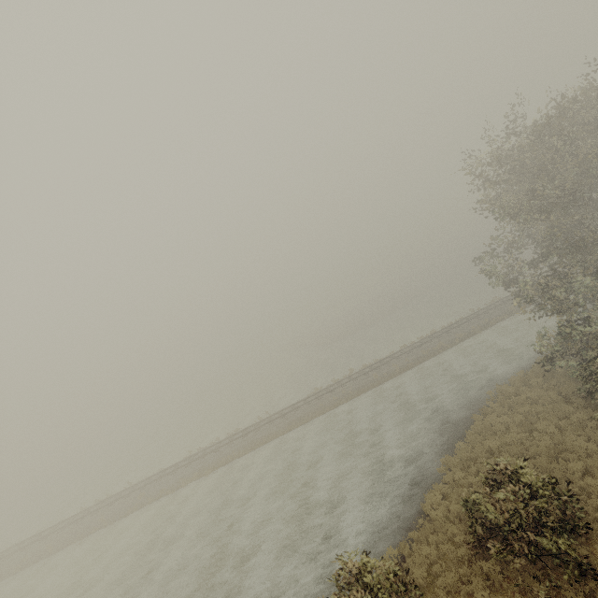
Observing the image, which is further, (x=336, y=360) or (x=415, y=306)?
(x=415, y=306)

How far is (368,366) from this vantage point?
34531mm

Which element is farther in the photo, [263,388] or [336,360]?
[263,388]

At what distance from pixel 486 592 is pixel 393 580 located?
3.06 metres

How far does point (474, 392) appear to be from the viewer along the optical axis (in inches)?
834

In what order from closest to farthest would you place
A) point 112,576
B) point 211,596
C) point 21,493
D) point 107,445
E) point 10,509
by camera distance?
point 211,596
point 112,576
point 10,509
point 21,493
point 107,445

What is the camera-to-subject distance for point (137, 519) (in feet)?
80.7

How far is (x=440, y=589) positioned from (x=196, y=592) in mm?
11747

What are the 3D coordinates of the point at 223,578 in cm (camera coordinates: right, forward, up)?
(-367, 1459, -1365)

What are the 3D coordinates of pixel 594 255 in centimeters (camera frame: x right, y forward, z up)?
(1528, 1545, 224)

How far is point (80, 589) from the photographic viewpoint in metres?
18.9

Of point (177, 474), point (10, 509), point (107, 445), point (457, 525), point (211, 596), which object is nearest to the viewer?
point (457, 525)

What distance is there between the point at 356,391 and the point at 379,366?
4749 mm

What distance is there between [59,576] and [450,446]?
2883 centimetres

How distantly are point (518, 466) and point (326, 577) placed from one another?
29.1 ft

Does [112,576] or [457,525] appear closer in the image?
[457,525]

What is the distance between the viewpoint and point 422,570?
34.0 ft

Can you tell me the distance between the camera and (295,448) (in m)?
24.9
